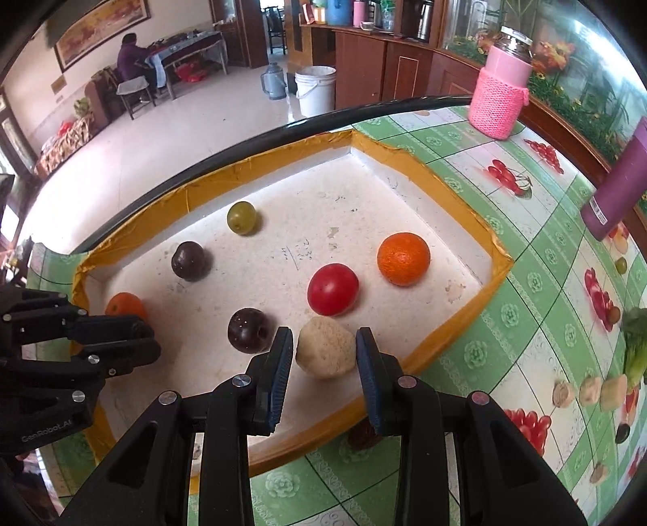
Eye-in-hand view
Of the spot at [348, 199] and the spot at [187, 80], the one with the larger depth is the spot at [187, 80].
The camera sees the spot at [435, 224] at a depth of 0.180 m.
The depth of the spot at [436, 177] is 0.157 m.
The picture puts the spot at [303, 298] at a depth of 0.163 m.
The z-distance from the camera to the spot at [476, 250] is 0.151 m.
